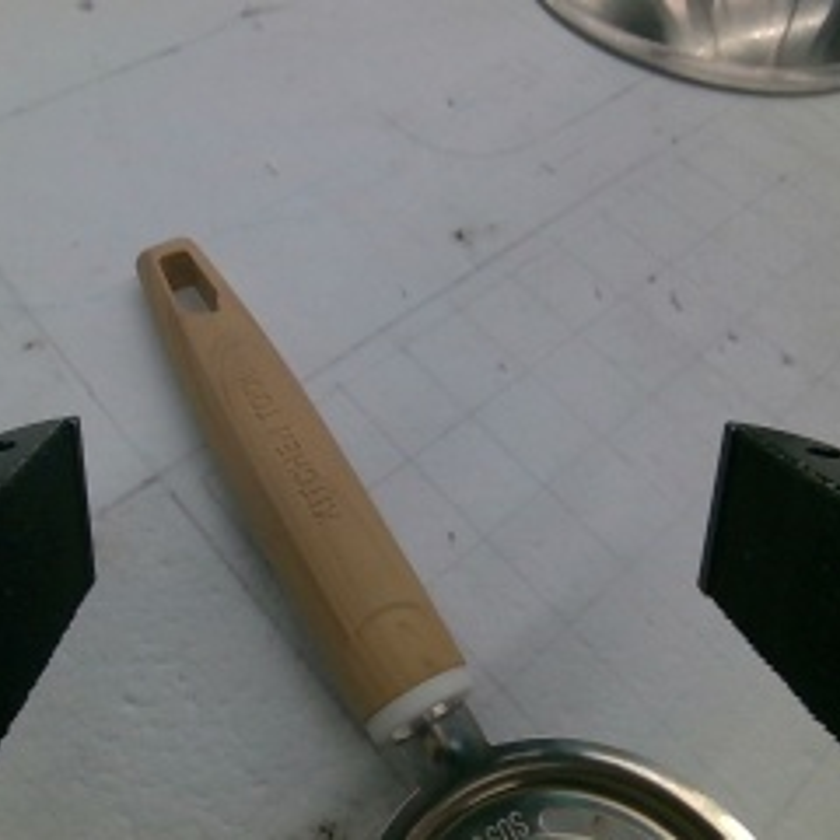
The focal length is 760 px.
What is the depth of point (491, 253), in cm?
20.5
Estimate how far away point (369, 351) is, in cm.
18.4
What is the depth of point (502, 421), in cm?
17.6
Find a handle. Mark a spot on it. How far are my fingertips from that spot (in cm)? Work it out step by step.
Where the fingertips would meet: at (387, 470), depth ≈ 11.4 cm
Handle: at (323, 537), depth ≈ 13.9 cm
Ahead = object depth - fingertip depth = 13.9 - 11.4 = 2.5 cm
Right of the fingertips ≈ -0.9 cm
Down from the fingertips ≈ 1.4 cm
Distance = √(ahead² + right² + down²) = √(2.5² + (-0.9)² + 1.4²) = 3.0 cm
